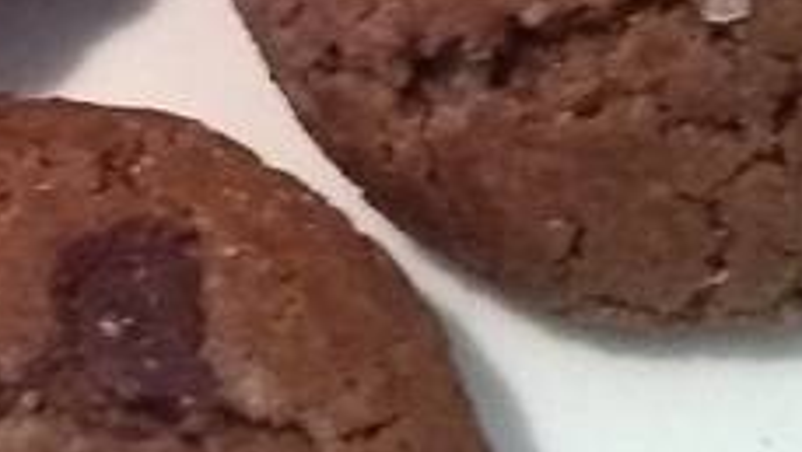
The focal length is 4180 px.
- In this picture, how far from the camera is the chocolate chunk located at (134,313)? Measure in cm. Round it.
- Around 25 cm.
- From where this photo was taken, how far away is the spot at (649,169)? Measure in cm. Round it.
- I'd estimate 26 cm.
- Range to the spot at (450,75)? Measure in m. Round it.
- About 0.26 m from the camera.
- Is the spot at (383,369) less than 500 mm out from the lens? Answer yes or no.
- yes
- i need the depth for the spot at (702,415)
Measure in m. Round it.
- 0.27 m from the camera.
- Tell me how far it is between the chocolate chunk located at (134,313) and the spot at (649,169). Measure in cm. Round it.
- Estimated: 3 cm.
